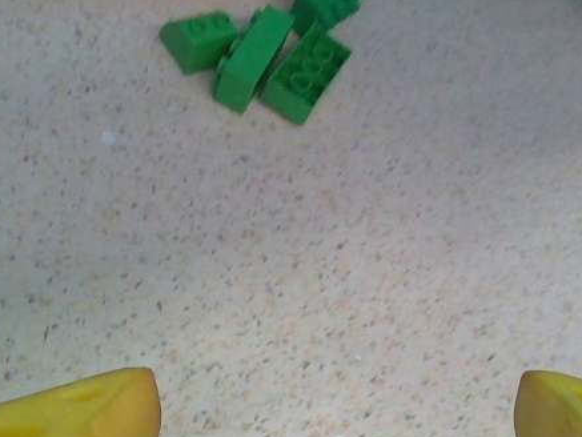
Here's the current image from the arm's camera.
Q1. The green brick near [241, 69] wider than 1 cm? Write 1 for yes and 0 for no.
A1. 1

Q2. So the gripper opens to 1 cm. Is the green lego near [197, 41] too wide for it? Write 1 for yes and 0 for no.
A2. 1

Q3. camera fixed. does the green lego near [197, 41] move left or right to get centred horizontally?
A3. right

